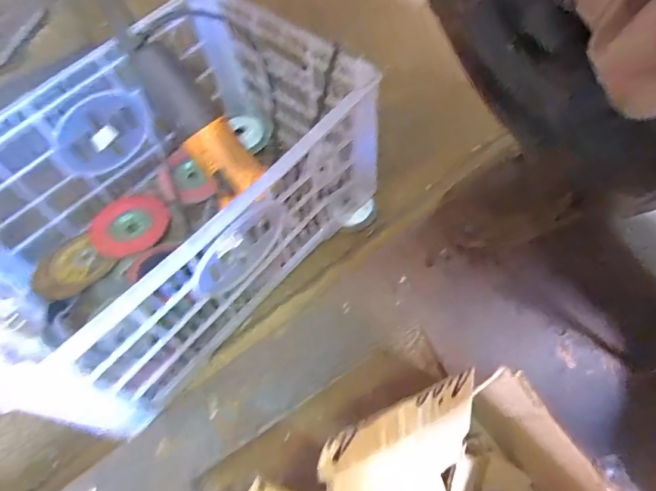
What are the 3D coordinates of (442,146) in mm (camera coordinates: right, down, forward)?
(164, -143, 620)

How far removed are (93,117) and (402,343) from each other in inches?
17.21

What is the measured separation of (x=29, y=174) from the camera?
484 mm

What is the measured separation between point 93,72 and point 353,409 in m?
0.460

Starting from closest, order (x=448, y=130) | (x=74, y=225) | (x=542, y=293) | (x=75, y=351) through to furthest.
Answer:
(x=75, y=351)
(x=542, y=293)
(x=74, y=225)
(x=448, y=130)

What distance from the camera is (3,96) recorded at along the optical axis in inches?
19.77

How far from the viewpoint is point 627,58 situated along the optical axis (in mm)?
178

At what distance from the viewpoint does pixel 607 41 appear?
183 millimetres

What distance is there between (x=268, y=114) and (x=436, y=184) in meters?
0.252

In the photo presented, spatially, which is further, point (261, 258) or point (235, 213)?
point (261, 258)

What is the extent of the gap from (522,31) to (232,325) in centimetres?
40.2

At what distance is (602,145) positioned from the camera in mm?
453

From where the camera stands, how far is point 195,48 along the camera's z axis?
1.788 ft

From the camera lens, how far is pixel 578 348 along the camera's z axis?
0.482 metres

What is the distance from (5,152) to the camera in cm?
44.4

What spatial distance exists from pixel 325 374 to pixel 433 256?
189 mm

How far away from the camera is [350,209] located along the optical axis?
1.866ft

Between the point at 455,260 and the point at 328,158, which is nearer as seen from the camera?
the point at 328,158

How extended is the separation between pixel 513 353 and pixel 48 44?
0.666m

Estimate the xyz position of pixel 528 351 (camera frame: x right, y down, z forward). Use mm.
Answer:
(226, 120, 487)

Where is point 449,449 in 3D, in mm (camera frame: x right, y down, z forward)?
(93, 156, 330)

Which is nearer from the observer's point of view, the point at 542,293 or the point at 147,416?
the point at 147,416

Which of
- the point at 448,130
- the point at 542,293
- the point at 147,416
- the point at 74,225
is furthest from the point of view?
the point at 448,130
